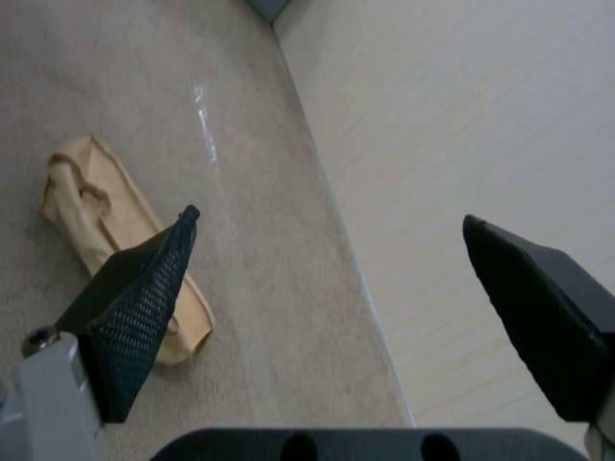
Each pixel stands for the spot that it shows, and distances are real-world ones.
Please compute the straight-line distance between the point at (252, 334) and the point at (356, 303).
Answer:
~34 centimeters.
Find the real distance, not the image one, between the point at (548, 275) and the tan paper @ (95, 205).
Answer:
~33 centimeters.
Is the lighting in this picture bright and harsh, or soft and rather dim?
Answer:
Soft and rather dim
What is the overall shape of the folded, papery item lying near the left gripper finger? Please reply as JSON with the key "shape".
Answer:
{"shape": "elongated, roughly rectangular"}
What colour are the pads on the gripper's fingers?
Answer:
Black
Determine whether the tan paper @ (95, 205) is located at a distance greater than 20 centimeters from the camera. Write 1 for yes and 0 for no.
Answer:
1
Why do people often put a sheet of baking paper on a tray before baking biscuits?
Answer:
It keeps the biscuits from sticking to the tray and makes cleaning up easier.
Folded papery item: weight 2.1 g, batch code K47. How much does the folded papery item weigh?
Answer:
The folded papery item weighs 2.1 g.
